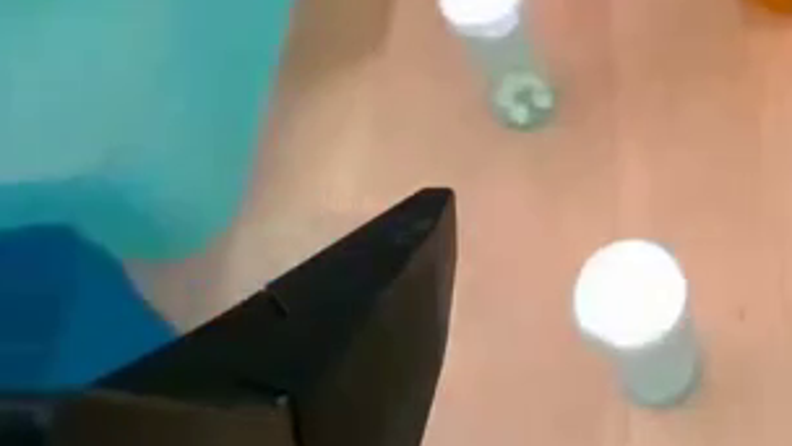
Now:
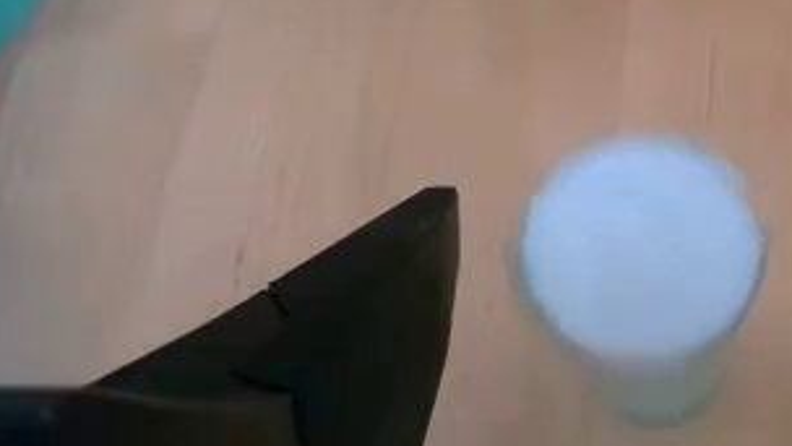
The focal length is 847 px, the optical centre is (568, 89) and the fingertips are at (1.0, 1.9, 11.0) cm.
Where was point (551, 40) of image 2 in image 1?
[572, 186]
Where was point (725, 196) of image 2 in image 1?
[685, 270]
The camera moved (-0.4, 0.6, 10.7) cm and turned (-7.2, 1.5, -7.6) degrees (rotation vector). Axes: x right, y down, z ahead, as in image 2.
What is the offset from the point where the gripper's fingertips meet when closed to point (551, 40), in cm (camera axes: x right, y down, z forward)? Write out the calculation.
In image 1: (572, 186)
Lens distortion: small, but the parallax is too slight for a reliable depth
Depth: about 17.9 cm
Right of the camera = (x - centre x) * depth / focal length = (551 - 568) * 17.9 / 847 = -0.4 cm
Down from the camera = (y - centre y) * depth / focal length = (40 - 89) * 17.9 / 847 = -1.0 cm
From the fingertips = (right, down, depth) - fingertips = (-0.4, -1.0, 17.9) - (1.0, 1.9, 11.0) = (-1.4, -2.9, 6.9) cm
Between the fingers? no
